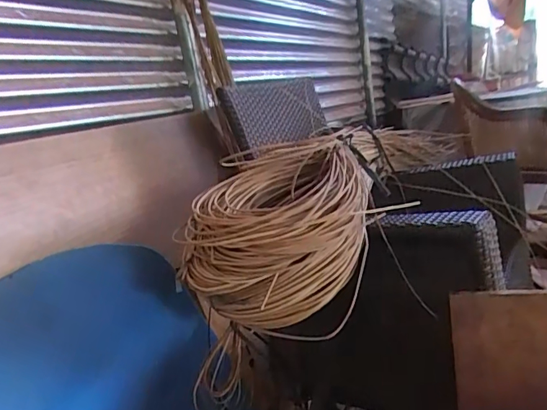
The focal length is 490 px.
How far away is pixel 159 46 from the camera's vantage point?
1.173 m

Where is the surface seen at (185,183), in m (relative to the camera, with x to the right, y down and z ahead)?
(-0.232, -0.058, 1.283)

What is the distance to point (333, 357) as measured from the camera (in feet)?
3.349

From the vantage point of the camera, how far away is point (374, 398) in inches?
40.17

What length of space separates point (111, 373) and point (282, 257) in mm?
448

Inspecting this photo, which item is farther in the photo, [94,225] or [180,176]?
[180,176]

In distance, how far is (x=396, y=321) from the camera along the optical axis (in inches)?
36.83

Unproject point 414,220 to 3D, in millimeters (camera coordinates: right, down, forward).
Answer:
(241, 26, 835)

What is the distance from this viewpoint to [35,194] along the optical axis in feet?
2.946

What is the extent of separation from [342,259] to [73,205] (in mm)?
553

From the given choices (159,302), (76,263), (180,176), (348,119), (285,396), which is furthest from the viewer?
(348,119)

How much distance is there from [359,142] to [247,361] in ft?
1.779

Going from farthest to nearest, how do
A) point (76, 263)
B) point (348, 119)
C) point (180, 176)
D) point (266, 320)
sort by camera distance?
point (348, 119), point (180, 176), point (76, 263), point (266, 320)

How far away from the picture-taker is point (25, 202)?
2.877 ft

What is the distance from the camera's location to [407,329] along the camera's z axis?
0.933 metres

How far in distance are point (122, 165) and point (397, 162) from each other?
0.700 metres

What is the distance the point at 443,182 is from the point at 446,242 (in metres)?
0.445

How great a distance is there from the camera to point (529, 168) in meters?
1.720

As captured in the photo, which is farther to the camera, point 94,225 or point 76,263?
point 94,225

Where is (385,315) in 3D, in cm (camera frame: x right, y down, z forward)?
(21.4, 21.2, 93.5)

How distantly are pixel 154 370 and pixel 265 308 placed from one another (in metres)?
0.333

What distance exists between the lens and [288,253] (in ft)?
2.146

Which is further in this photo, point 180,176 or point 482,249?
point 180,176
